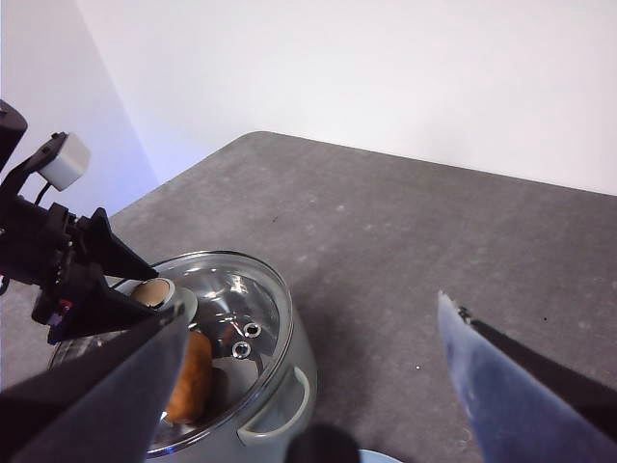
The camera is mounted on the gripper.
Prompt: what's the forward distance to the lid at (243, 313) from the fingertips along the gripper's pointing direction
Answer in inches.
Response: Around 13 inches forward.

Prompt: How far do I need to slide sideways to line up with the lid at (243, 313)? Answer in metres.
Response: Best guess: 0.08 metres to the left.

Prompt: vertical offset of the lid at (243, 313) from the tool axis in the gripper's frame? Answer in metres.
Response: It's 0.20 metres down.

